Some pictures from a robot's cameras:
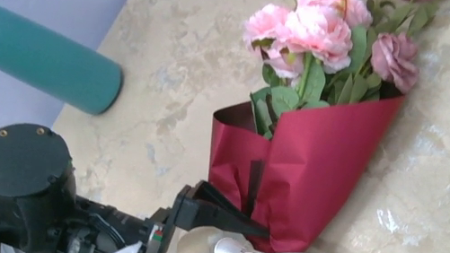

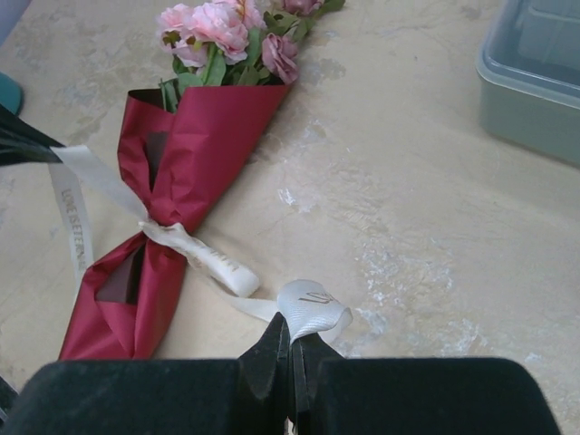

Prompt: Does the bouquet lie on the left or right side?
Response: Left

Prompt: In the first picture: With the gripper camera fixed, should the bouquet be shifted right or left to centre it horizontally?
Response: Left

